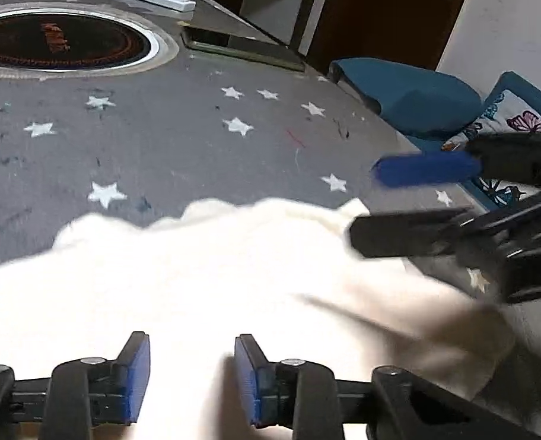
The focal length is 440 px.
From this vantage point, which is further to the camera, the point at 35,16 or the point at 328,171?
the point at 35,16

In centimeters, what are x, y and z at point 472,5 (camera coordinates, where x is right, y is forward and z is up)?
(96.0, 169.2, 96.1)

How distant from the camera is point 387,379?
93mm

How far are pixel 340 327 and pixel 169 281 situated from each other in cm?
8.2

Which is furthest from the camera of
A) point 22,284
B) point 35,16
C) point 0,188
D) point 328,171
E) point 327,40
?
point 327,40

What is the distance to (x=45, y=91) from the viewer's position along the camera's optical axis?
33.2 centimetres

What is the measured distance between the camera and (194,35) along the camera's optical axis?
1.753 feet

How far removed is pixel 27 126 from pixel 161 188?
118 mm

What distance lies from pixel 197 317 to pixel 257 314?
1.11 inches

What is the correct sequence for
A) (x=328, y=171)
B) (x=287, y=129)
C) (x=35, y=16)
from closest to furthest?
(x=328, y=171) → (x=287, y=129) → (x=35, y=16)

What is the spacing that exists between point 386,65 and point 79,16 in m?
1.066

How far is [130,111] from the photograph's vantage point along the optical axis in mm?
343

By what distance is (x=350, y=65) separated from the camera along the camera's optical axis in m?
1.325

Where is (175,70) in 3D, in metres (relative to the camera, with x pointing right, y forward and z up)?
(-0.097, 0.443, 0.160)

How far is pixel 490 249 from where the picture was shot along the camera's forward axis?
142mm

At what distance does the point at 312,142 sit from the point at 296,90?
5.22 inches

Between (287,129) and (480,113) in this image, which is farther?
(480,113)

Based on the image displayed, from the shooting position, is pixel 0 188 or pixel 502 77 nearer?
pixel 0 188

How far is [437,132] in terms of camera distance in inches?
57.81

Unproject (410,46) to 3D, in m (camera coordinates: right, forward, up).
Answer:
(0.745, 2.070, 0.882)

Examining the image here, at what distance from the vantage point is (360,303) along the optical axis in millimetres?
217

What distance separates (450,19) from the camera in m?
1.823

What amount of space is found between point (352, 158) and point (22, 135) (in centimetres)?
28.2
